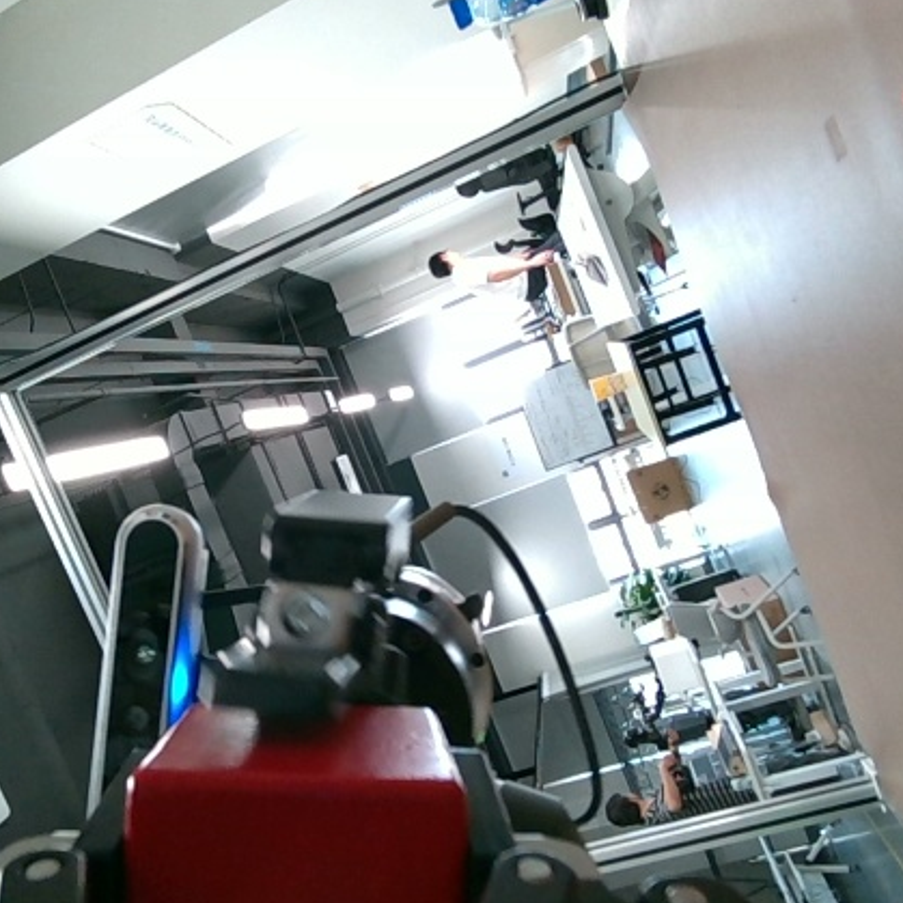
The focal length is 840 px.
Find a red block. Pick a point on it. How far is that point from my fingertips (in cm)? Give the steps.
Where the fingertips would meet: pixel (314, 796), depth ≈ 16.4 cm
Red block: pixel (294, 865), depth ≈ 11.9 cm
Forward = object depth − fingertip depth = 11.9 − 16.4 = -4.5 cm
Right of the fingertips ≈ 0.0 cm
Down from the fingertips ≈ -0.6 cm
Total distance = √(forward² + right² + down²) = √((-4.5)² + 0.0² + (-0.6)²) = 4.5 cm
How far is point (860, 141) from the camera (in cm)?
56.0
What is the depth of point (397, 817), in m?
0.120
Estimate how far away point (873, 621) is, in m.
0.975
